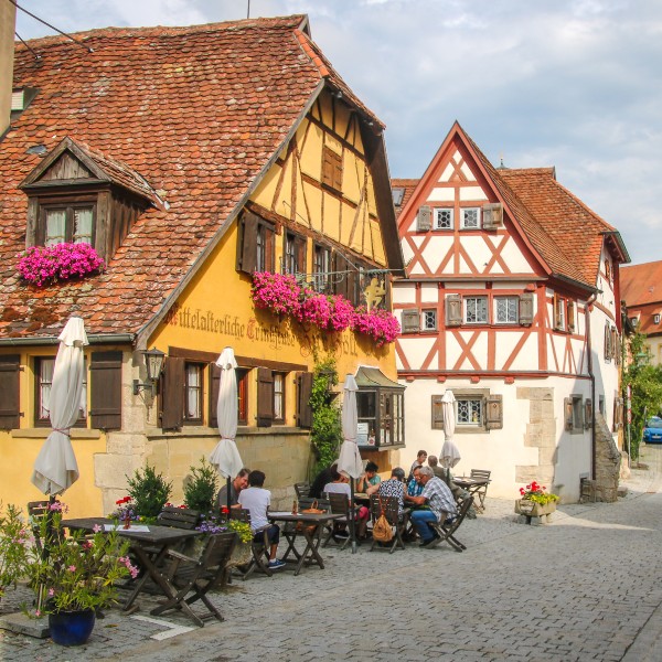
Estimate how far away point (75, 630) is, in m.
8.04
